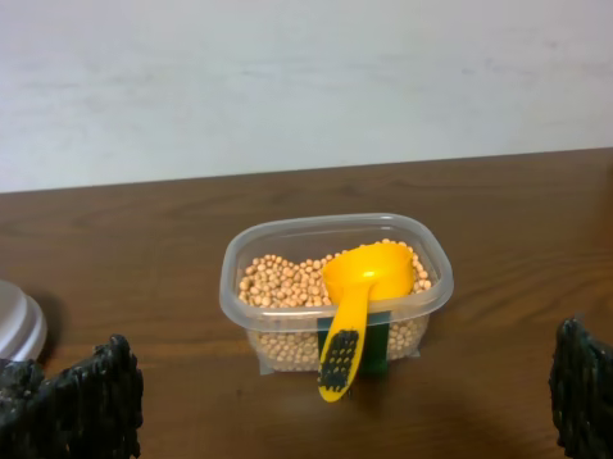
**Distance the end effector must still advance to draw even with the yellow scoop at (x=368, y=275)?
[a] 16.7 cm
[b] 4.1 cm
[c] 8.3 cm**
[a]

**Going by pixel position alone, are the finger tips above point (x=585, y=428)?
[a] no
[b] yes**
[b]

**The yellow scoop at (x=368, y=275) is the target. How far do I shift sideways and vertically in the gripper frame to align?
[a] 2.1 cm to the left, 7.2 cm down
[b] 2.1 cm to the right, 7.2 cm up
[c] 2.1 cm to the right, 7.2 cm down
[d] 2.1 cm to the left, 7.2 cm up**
[c]

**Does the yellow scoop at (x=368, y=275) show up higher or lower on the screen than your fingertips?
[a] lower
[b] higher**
[b]

